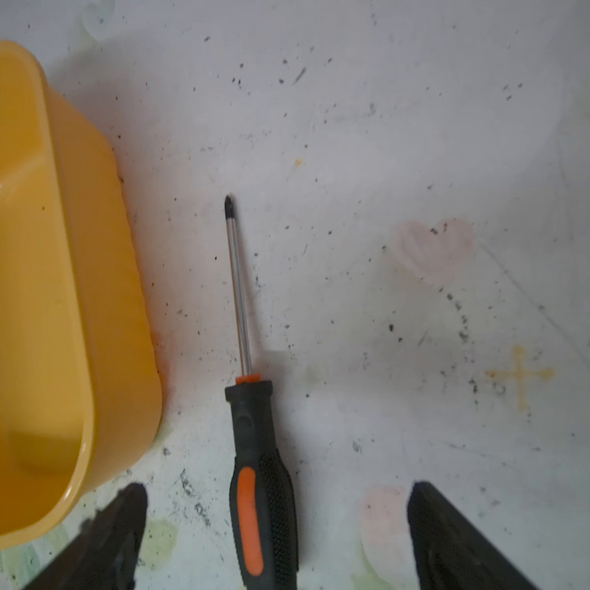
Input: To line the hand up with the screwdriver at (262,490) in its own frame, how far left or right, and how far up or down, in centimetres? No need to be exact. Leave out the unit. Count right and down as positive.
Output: -1, 5
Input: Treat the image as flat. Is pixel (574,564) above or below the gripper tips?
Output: Below.
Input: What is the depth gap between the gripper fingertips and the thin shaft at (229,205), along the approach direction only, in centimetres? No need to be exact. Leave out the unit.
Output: 14
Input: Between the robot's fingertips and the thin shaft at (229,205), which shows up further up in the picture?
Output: The thin shaft at (229,205).
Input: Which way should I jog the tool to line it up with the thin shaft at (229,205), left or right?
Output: left
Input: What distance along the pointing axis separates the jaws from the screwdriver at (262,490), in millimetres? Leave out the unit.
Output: 38
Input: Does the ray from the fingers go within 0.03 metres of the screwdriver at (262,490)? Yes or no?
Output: No.
